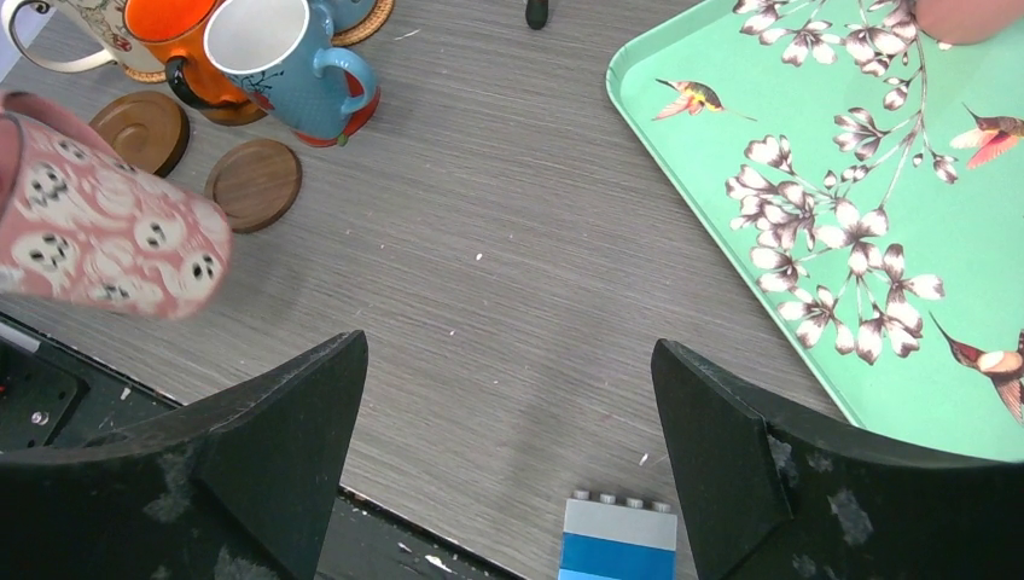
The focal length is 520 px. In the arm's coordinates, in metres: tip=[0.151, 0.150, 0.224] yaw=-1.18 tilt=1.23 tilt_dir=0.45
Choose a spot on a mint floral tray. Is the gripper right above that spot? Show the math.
Mint floral tray: pixel (855, 193)
Spot straight below the gripper: (567, 423)
Error right in the image ≈ 0.208 m
Error up in the image ≈ 0.153 m
Image right, in the arm's axes = (cos(yaw), sin(yaw)) = (cos(-1.18), sin(-1.18)) = (0.381, -0.925)
Image up, in the arm's axes = (-sin(yaw), cos(yaw)) = (0.925, 0.381)
Move = error right × image right + error up × image up = 0.208 × (0.381, -0.925) + 0.153 × (0.925, 0.381) = (0.221, -0.134) m
Goal = tip + move = (0.151, 0.150) + (0.221, -0.134) = (0.372, 0.016) m
Length of the move = √(0.221² + (-0.134)²) = 0.258 m
Lined up (within 0.02 m)? 0.258 ≥ 0.02, so no
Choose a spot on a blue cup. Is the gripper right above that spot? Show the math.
Blue cup: pixel (307, 79)
Spot straight below the gripper: (567, 423)
Error right in the image ≈ -0.175 m
Error up in the image ≈ 0.240 m
Image right, in the arm's axes = (cos(yaw), sin(yaw)) = (cos(-1.18), sin(-1.18)) = (0.381, -0.925)
Image up, in the arm's axes = (-sin(yaw), cos(yaw)) = (0.925, 0.381)
Move = error right × image right + error up × image up = -0.175 × (0.381, -0.925) + 0.240 × (0.925, 0.381) = (0.155, 0.253) m
Goal = tip + move = (0.151, 0.150) + (0.155, 0.253) = (0.306, 0.403) m
Length of the move = √(0.155² + 0.253²) = 0.297 m
Lined up (within 0.02 m)? 0.297 ≥ 0.02, so no
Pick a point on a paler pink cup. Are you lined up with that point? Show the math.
Paler pink cup: pixel (115, 242)
Spot straight below the gripper: (567, 423)
Error right in the image ≈ -0.225 m
Error up in the image ≈ 0.083 m
Image right, in the arm's axes = (cos(yaw), sin(yaw)) = (cos(-1.18), sin(-1.18)) = (0.381, -0.925)
Image up, in the arm's axes = (-sin(yaw), cos(yaw)) = (0.925, 0.381)
Move = error right × image right + error up × image up = -0.225 × (0.381, -0.925) + 0.083 × (0.925, 0.381) = (-0.009, 0.240) m
Goal = tip + move = (0.151, 0.150) + (-0.009, 0.240) = (0.142, 0.390) m
Length of the move = √((-0.009)² + 0.240²) = 0.240 m
Lined up (within 0.02 m)? 0.240 ≥ 0.02, so no
